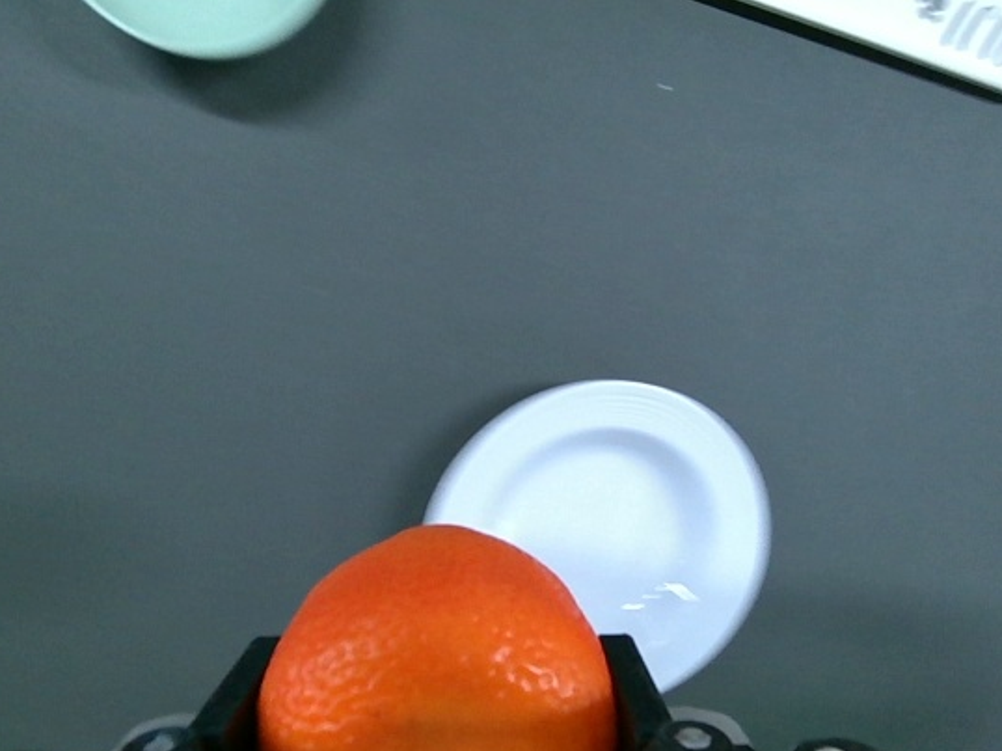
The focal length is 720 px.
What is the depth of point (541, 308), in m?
0.444
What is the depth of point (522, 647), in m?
0.121
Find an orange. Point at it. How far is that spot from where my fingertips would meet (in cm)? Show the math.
Where the fingertips would meet: at (446, 696), depth ≈ 16.4 cm
Orange: at (436, 696), depth ≈ 11.5 cm
Ahead = object depth - fingertip depth = 11.5 - 16.4 = -4.9 cm
Right of the fingertips ≈ 0.2 cm
Down from the fingertips ≈ -1.9 cm
Distance = √(ahead² + right² + down²) = √((-4.9)² + 0.2² + (-1.9)²) = 5.3 cm
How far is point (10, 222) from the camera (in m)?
0.381
